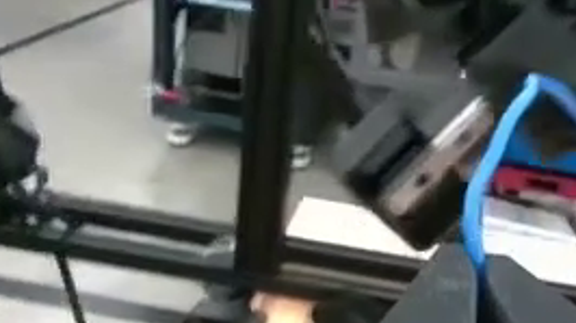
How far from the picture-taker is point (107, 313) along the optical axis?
1.810 meters

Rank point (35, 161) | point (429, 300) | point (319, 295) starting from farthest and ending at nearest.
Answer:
1. point (35, 161)
2. point (319, 295)
3. point (429, 300)

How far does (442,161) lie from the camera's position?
0.793 feet

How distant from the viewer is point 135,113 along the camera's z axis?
9.526 ft

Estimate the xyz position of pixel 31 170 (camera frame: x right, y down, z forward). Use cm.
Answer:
(-22.4, 0.8, 67.3)

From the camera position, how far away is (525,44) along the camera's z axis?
0.211 metres

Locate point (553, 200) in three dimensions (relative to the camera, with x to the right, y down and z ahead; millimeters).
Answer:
(822, 122, 2074)

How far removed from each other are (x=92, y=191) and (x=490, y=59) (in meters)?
2.210

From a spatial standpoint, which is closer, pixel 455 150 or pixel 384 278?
pixel 455 150

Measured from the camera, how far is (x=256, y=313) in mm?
594

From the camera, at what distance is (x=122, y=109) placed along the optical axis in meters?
2.940

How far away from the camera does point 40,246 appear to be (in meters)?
0.666

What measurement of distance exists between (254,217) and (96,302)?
135.3cm

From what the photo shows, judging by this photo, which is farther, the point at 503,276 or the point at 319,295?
the point at 319,295

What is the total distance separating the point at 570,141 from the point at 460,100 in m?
0.041

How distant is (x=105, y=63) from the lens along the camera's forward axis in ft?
11.146

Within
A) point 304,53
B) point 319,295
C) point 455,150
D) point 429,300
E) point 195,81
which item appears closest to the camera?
point 429,300

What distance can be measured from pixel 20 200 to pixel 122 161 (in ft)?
6.175

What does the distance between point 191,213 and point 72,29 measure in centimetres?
196.1

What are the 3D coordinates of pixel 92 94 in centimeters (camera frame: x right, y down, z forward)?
(-78.2, -27.6, 305.3)

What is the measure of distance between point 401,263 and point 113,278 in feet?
4.660

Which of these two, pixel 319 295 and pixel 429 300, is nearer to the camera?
pixel 429 300

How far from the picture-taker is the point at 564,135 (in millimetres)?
221
